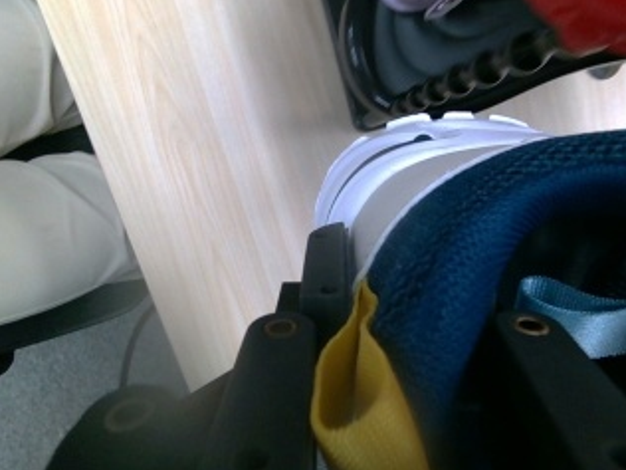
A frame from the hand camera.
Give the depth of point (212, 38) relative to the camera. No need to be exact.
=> approximately 39 cm
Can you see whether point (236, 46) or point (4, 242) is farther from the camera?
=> point (4, 242)
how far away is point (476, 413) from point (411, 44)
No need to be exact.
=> approximately 29 cm
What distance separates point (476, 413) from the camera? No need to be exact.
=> approximately 7 cm
